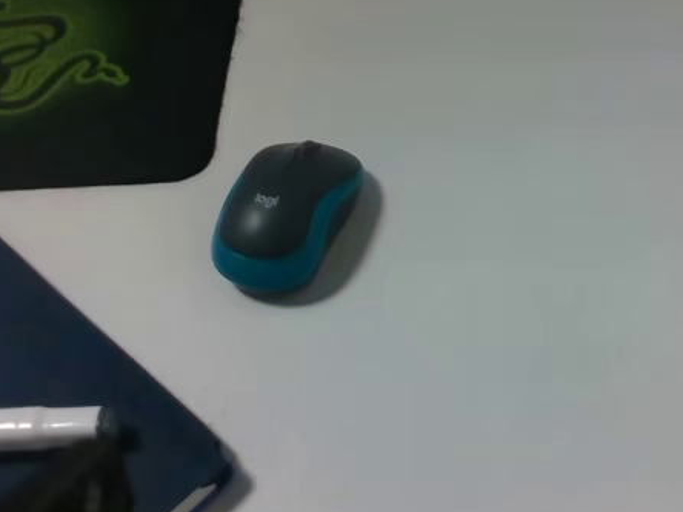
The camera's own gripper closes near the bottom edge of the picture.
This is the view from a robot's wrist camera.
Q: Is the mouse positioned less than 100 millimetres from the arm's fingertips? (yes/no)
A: no
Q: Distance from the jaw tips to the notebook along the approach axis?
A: 264 millimetres
